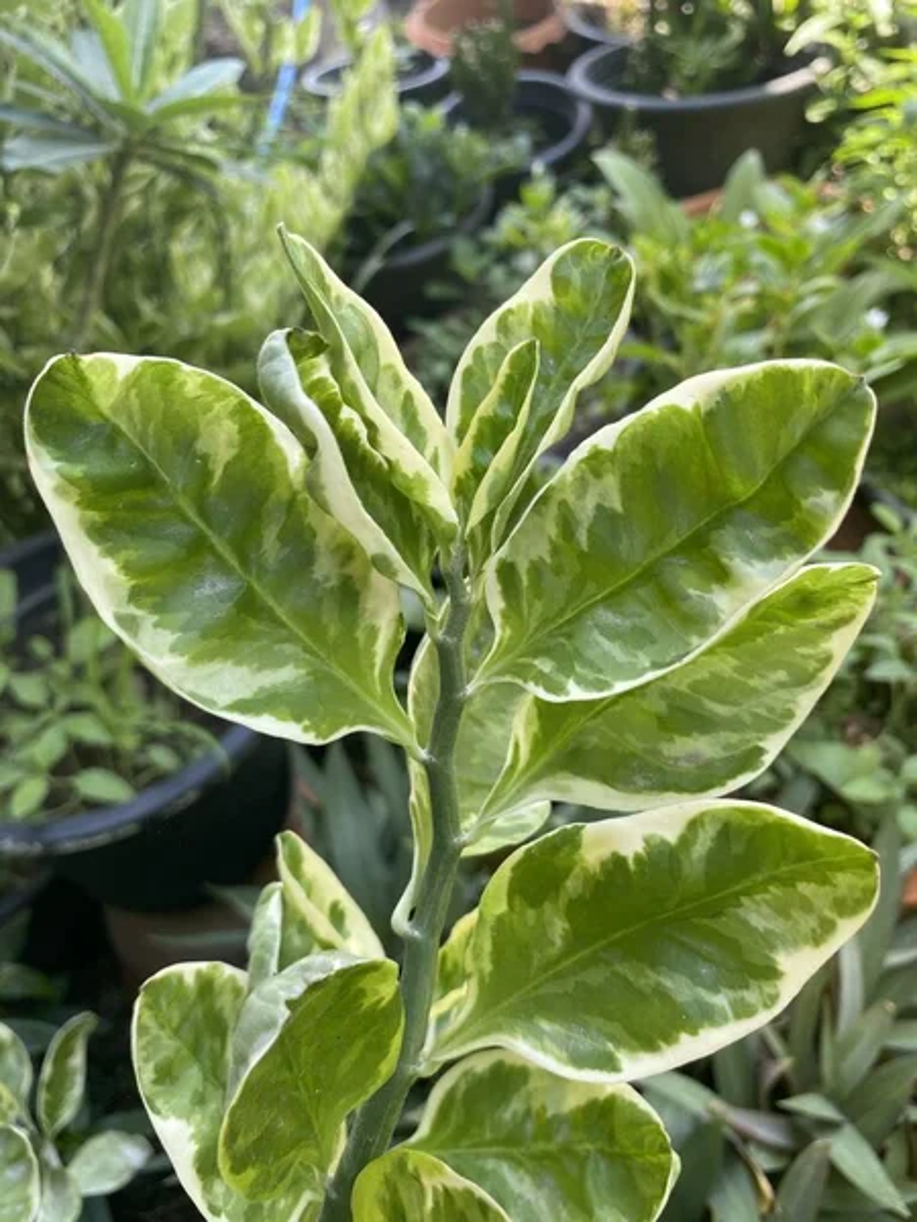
Identify whichever of the plant stem located at (102,249) and the pot rim located at (691,102) lies farther from the camera.
=> pot rim
Guess the length of the black plastic pot located at (699,119). Give it in meters. Digits only.
=> 0.28
how long is the pot rim located at (691,102)
Give it in meters. Digits only.
=> 0.29
Calculate the distance from the black plastic pot located at (699,119) to the plant stem located at (102,249). Give it in meters. Digits only.
=> 1.06
